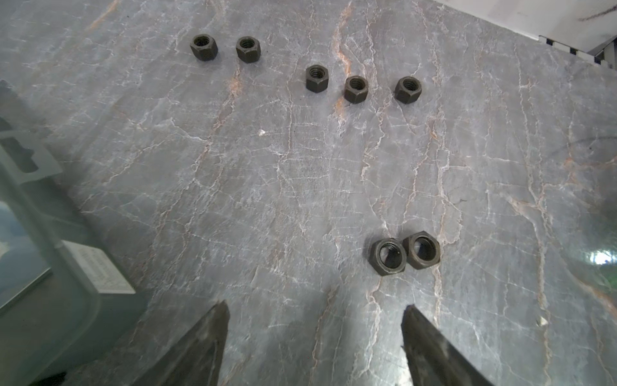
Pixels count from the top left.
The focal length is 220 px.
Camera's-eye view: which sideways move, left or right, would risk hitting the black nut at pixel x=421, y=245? right
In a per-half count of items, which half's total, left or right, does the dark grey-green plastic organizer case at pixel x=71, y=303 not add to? right
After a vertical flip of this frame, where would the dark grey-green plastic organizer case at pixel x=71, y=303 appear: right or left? left
